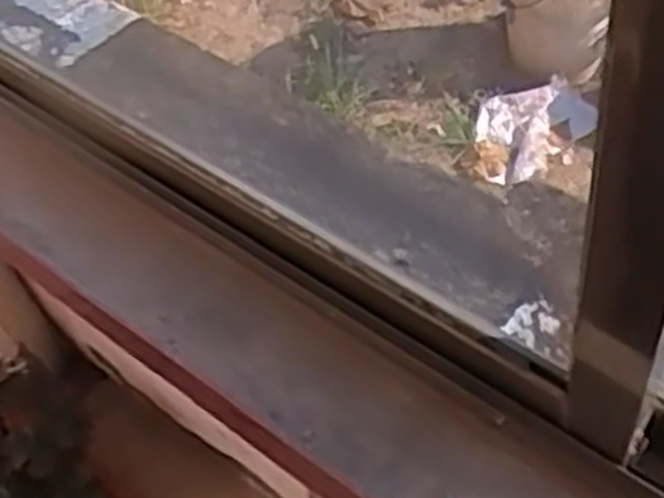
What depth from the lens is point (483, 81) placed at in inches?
79.39

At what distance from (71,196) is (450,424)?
0.424 meters

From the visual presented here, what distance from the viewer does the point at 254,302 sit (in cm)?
75.8

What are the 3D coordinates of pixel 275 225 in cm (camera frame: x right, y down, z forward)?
(-4.2, -1.8, 69.1)

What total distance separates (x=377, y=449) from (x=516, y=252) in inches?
7.84

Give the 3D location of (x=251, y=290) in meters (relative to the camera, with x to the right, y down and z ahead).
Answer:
(-0.065, 0.033, 0.758)

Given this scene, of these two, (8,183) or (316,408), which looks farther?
(8,183)

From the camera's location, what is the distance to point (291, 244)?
27.33 inches

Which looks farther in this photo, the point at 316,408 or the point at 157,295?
the point at 157,295

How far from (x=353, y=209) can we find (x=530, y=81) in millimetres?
1287

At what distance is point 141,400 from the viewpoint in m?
1.414

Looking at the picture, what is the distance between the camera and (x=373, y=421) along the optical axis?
68.2cm

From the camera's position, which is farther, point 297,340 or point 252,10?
point 252,10

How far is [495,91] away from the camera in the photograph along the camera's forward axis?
196.9 cm

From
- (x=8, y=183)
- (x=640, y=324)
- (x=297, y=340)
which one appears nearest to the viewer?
(x=640, y=324)

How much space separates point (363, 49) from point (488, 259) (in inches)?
56.18

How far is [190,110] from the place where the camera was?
90.2cm

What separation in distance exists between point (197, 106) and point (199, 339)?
0.268 m

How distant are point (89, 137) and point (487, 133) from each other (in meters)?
1.304

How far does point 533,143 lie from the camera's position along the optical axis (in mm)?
1949

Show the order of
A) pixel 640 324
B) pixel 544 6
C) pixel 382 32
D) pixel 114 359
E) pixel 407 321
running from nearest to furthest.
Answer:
pixel 640 324 → pixel 407 321 → pixel 114 359 → pixel 544 6 → pixel 382 32

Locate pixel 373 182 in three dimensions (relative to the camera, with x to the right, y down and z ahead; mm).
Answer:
(38, -59, 811)

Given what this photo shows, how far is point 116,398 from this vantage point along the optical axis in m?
1.430
